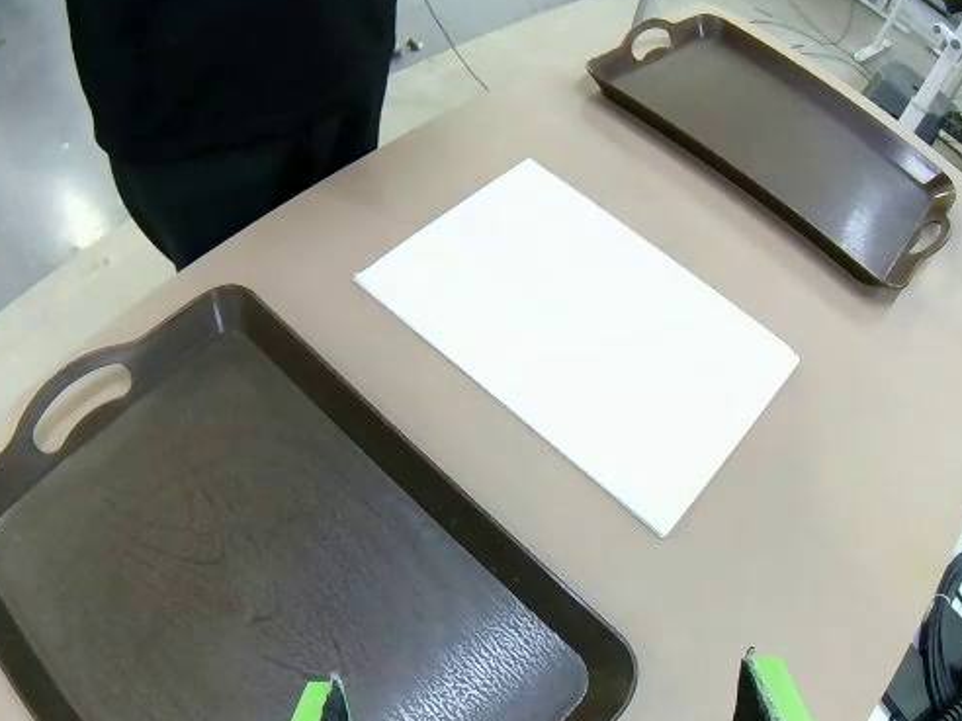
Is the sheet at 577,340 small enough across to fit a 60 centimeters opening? Yes.
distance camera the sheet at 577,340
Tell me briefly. Roughly 52.3 centimeters.
